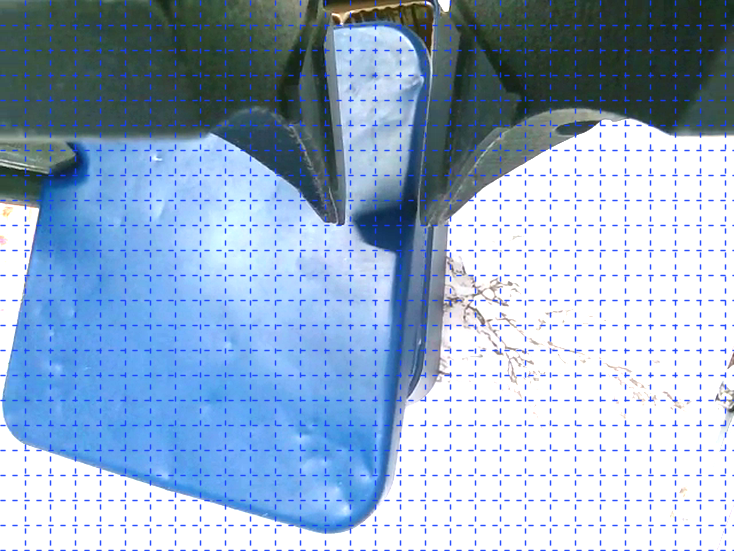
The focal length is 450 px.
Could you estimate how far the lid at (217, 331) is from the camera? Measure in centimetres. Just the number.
16.2
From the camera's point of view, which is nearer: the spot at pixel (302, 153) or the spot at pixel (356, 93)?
spot at pixel (302, 153)
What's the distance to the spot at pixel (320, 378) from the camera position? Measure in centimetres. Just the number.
14.3
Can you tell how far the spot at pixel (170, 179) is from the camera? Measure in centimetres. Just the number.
18.7
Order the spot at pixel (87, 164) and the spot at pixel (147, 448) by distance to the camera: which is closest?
spot at pixel (147, 448)
